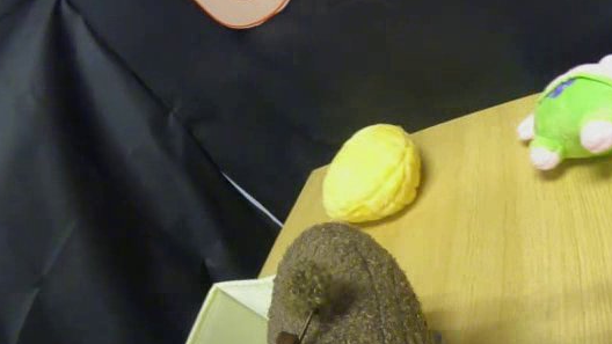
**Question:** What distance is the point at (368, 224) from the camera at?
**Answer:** 58.9 cm.

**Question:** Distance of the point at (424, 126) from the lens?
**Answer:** 78.4 cm.

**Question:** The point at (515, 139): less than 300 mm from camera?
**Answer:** No.

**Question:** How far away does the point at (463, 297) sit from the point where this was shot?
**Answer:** 35.6 cm.

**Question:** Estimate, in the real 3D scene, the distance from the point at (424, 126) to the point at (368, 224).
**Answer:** 32.4 cm.

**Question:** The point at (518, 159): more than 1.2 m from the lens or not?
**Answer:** No.

